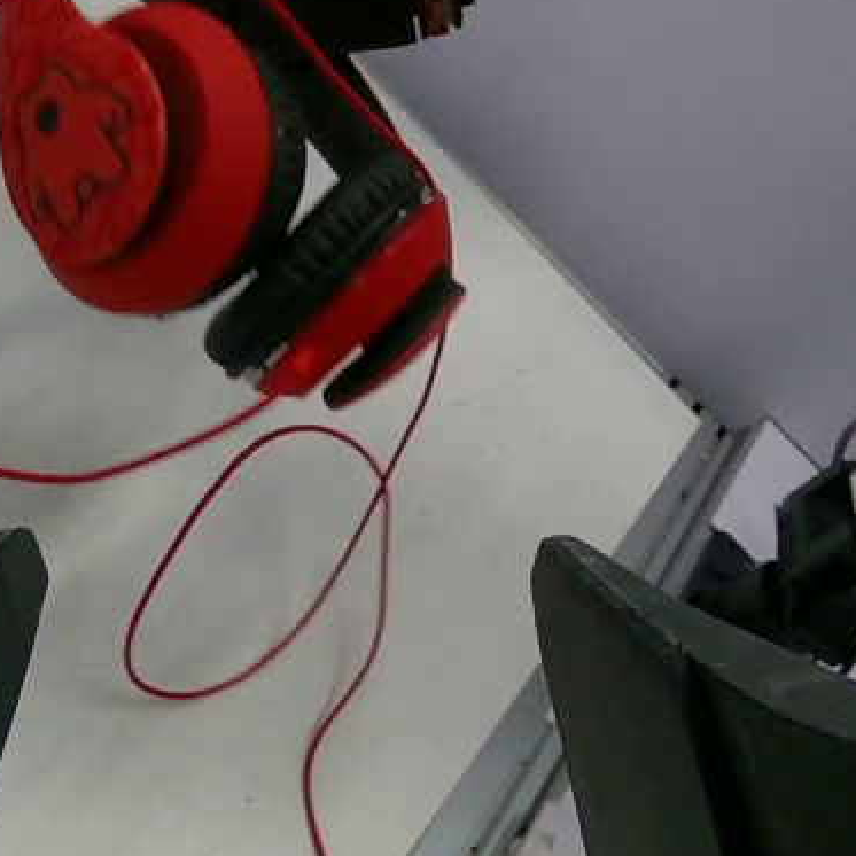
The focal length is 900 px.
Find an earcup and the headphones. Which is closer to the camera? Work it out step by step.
Earcup: at (361, 212), depth: about 25.6 cm
Headphones: at (152, 131), depth: about 22.2 cm
Compare the depths: 22.2 < 25.6
Closer: headphones
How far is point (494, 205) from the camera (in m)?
0.833
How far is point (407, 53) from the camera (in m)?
0.828
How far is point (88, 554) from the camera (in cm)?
40.7
